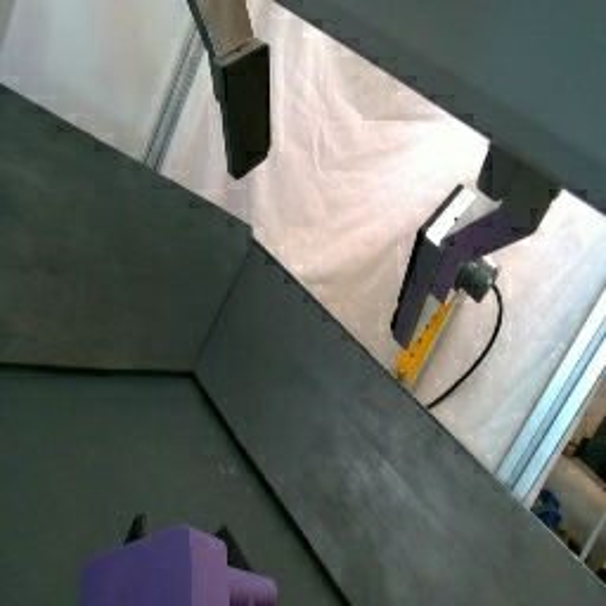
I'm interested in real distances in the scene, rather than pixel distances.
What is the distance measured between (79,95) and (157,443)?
0.744 metres

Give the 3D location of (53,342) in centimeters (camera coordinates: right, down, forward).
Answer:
(-24.5, 2.8, 37.1)

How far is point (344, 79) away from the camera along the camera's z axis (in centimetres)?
74.6

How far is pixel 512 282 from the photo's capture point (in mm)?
528

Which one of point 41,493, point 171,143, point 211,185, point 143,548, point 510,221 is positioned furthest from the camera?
point 171,143

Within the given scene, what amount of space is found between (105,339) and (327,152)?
49.1 cm

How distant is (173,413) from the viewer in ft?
1.458

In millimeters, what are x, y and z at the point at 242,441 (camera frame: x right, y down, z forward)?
(-67, 127, 462)

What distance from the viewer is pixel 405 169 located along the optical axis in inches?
25.29

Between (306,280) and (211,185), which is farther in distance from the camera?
(211,185)

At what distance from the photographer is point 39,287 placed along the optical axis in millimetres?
366

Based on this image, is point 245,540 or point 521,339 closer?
point 245,540

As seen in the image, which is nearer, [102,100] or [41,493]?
[41,493]

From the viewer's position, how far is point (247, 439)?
18.28 inches

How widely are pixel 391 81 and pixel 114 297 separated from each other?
573 mm

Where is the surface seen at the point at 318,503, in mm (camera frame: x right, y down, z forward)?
(26, 169, 421)

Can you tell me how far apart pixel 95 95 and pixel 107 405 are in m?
0.715

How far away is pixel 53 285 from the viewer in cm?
37.7

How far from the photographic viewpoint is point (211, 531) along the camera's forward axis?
1.140 ft

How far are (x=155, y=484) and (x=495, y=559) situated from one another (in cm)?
35.5

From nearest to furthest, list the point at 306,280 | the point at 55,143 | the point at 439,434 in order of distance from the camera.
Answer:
the point at 55,143 → the point at 439,434 → the point at 306,280

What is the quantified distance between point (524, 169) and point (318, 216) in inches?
24.62

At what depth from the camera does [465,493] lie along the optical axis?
425mm
